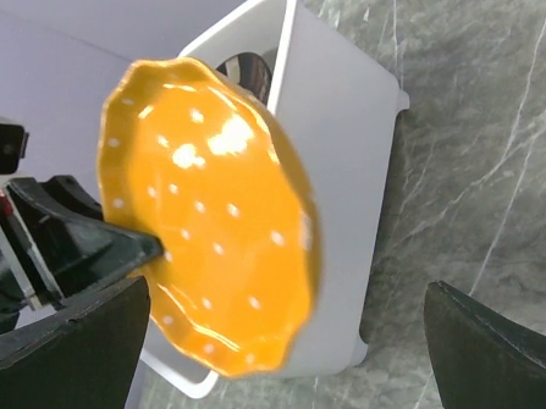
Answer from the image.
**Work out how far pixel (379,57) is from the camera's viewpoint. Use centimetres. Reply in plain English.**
In this image, the depth of pixel (379,57) is roughly 54.3 cm.

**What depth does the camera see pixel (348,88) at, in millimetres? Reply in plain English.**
In camera coordinates, pixel (348,88) has a depth of 417 mm.

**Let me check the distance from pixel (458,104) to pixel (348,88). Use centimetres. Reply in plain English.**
Going straight from pixel (458,104) to pixel (348,88) covers 10.4 cm.

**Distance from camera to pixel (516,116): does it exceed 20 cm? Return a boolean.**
true

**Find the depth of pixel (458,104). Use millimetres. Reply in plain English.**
The distance between the lens and pixel (458,104) is 430 mm.

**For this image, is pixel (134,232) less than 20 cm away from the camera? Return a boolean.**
false

